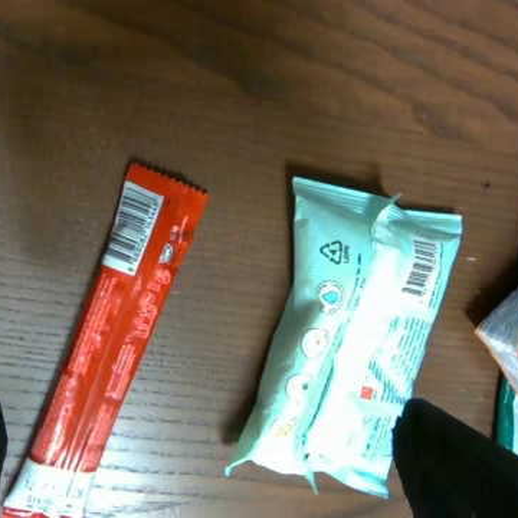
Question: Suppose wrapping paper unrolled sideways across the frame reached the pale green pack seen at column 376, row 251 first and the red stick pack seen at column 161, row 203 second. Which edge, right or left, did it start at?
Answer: Right

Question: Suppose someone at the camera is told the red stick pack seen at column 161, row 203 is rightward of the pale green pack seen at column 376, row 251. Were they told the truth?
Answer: No

